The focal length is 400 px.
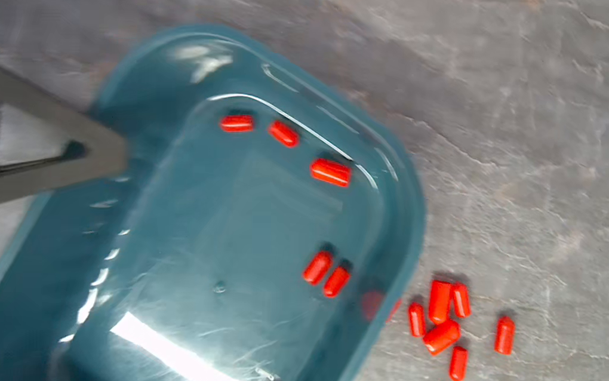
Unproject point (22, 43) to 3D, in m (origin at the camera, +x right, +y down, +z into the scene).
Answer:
(-0.177, -0.087, 0.275)

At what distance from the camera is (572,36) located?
0.23 m

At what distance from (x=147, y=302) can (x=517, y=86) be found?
0.26 meters

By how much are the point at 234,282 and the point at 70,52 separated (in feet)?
0.56

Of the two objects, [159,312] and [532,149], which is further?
[159,312]

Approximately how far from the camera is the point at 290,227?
0.818 ft

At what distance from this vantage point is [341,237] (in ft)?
0.80

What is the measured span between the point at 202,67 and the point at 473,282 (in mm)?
197

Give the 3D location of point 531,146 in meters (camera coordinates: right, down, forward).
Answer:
(0.140, -0.026, 0.233)

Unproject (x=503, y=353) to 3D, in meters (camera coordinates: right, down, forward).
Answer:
(0.118, 0.089, 0.226)

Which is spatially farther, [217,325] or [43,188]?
[217,325]

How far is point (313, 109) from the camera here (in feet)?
0.80

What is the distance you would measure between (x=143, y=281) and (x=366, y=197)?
0.478 ft

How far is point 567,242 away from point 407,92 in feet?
0.43

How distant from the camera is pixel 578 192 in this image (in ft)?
0.75

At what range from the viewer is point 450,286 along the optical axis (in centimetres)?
23.1

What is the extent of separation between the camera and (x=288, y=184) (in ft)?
0.82

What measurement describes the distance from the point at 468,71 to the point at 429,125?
0.04 m

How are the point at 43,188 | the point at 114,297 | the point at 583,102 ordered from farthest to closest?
the point at 114,297, the point at 583,102, the point at 43,188

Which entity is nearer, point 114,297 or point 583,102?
point 583,102

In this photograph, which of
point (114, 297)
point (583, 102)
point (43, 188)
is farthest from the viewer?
point (114, 297)

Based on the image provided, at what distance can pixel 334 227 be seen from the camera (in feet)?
0.81

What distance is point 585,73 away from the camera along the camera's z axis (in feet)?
0.75
